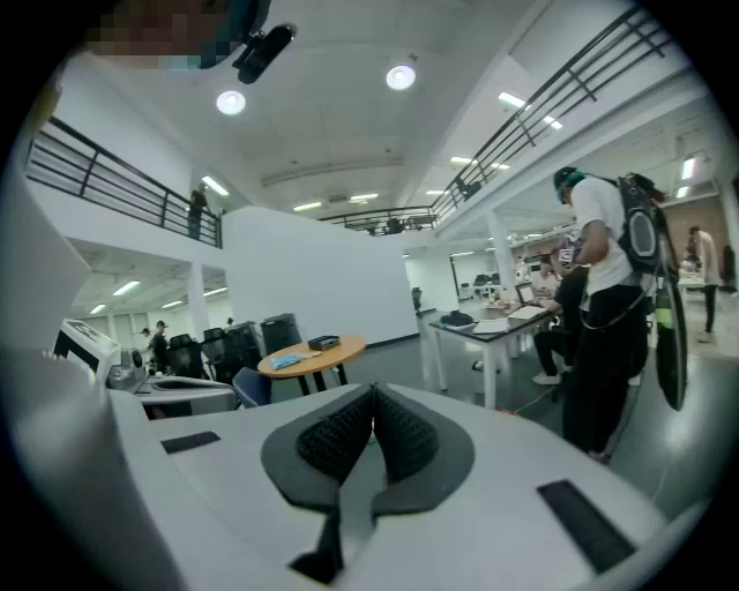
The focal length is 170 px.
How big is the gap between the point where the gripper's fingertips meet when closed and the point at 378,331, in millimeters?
3467

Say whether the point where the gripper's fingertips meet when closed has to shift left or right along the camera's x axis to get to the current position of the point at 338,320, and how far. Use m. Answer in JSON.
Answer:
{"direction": "left", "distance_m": 0.714}

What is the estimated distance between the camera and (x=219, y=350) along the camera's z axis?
6.419 ft

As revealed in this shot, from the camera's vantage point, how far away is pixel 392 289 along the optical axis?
3.523m

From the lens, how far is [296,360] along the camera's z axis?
1235 millimetres

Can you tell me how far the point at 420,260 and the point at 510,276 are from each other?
10.273 feet

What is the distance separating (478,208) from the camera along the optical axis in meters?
2.990

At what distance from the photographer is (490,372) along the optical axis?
98.9 centimetres

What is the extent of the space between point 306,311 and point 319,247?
1289 mm

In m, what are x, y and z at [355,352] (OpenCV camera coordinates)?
(-0.154, 0.422, 1.287)

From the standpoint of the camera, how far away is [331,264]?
338.3cm

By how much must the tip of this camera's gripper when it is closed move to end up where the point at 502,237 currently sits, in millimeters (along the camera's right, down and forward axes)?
(2313, -1135, 2589)

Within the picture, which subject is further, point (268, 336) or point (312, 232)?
point (312, 232)

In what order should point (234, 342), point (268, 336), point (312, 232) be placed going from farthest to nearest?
point (312, 232), point (268, 336), point (234, 342)

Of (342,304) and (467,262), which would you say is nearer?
(342,304)

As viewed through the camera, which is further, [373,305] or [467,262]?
[467,262]

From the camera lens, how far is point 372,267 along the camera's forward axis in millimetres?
3466

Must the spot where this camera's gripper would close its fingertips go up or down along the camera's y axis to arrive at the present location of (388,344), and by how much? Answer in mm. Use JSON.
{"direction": "down", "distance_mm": 934}

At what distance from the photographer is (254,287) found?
3.232 meters

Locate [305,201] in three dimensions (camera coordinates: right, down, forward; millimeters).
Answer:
(-2293, -3127, 5130)

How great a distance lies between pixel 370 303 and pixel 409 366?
1472mm

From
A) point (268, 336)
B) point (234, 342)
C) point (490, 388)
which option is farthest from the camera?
point (268, 336)

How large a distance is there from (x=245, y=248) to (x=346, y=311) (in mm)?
2584

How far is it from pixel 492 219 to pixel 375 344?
3302mm

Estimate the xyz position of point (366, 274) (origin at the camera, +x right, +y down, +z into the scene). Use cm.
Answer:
(-17.5, -44.9, 345.8)

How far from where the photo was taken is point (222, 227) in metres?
3.094

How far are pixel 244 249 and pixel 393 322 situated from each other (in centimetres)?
353.5
